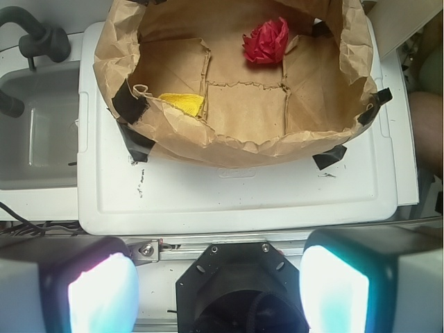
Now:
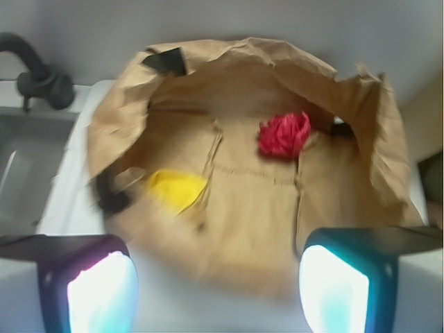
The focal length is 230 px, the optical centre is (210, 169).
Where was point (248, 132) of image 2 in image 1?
[234, 47]
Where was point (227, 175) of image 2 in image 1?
[220, 90]
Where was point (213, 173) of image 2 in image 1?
[208, 89]
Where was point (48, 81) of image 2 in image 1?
[46, 37]
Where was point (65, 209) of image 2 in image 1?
[93, 143]
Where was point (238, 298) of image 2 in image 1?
[243, 186]
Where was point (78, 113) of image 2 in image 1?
[79, 60]
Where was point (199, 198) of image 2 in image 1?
[200, 112]
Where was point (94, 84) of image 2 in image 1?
[85, 30]
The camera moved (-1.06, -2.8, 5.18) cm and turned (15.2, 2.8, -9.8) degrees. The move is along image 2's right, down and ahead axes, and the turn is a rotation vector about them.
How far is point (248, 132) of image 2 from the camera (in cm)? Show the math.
In image 1: (234, 47)
Lens distortion: small
Corrected for the turn = (234, 47) rotated by (-15.2, -2.8, 9.8) degrees = (235, 121)
Shift in x = 235 − 248 = -13 px
Pixels from centre = 235 − 210 = 25 px
Depth = (focal length × move right − pixels from centre × move ahead) / shift = (230 × (-1.06) − 25 × 5.18) / (-13) = (-243.8 − 129.5) / (-13) = -373.3 / (-13) = 28.7 cm
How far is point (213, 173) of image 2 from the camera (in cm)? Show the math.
In image 1: (208, 89)
Lens distortion: small
Corrected for the turn = (208, 89) rotated by (-15.2, -2.8, 9.8) degrees = (205, 153)
Shift in y = 153 − 173 = -20 px
Pixels from centre = 153 − 169 = -16 px
Depth = (focal length × move down − pixels from centre × move ahead) / shift = (230 × (-2.8) − (-16) × 5.18) / (-20) = (-644 − (-82.88)) / (-20) = -561.12 / (-20) = 28.1 cm
